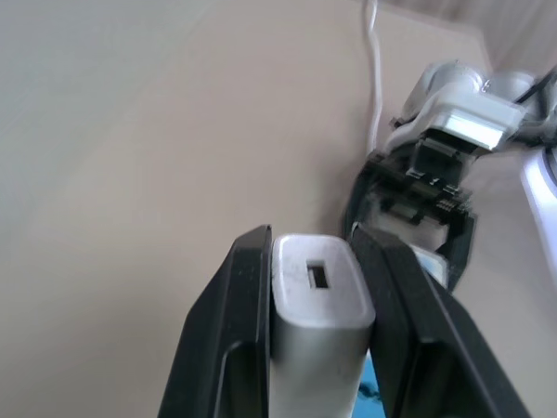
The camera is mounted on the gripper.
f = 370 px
Tell me if the spot at pixel (301, 303) is nearer to the camera than 4cm. Answer yes or no. no
For the log: distance between the spot at pixel (402, 128) and the spot at pixel (255, 301), in centimetres? Reply in plain English. A string stretched from the spot at pixel (402, 128) to the spot at pixel (255, 301) would measure 25.3cm.
Distance from camera to the spot at pixel (332, 140) minus distance to the spot at pixel (402, 128): what is it, in centimetres? Reply in plain English. The range offset of the spot at pixel (332, 140) beyond the spot at pixel (402, 128) is 7.9cm.
Depth order question: does the spot at pixel (539, 202) come after the spot at pixel (371, 332) going away from the camera? Answer yes or no. yes
